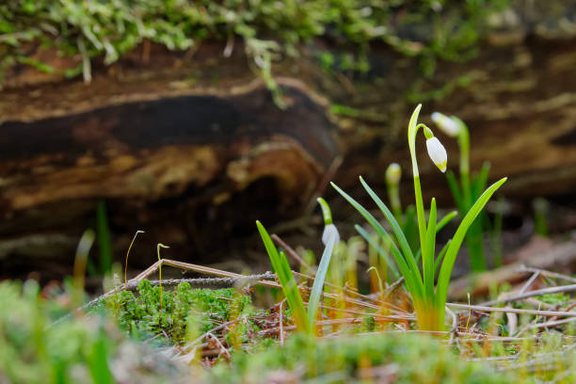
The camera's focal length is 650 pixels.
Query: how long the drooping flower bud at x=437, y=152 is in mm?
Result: 16 mm
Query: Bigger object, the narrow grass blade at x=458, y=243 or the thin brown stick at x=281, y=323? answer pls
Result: The narrow grass blade
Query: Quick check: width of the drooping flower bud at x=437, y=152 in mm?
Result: 7 mm
